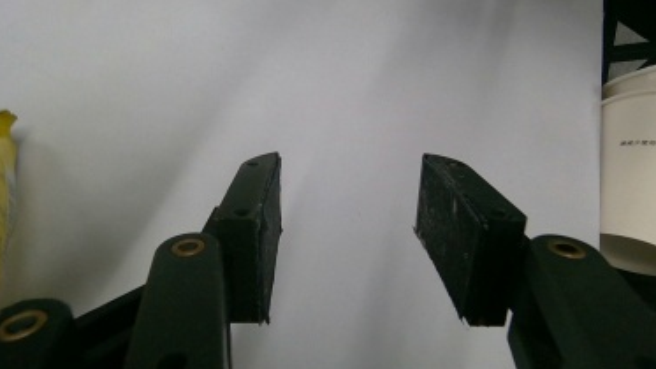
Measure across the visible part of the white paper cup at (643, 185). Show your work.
True size ≈ 11.1 cm
Opposite edges: (643, 92), (643, 273)
Size in the image = 273 − 92 = 181 px
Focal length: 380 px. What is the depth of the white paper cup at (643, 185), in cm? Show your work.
Distance = focal length × true size / size in the image = 380 × 11.1 / 181 = 23.3 cm
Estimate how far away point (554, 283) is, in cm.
6.2
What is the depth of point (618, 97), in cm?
24.4
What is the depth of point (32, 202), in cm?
13.9
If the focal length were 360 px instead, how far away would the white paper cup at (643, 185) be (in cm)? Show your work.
Distance = focal length × true size / size in the image = 360 × 11.1 / 181 = 22.1 cm
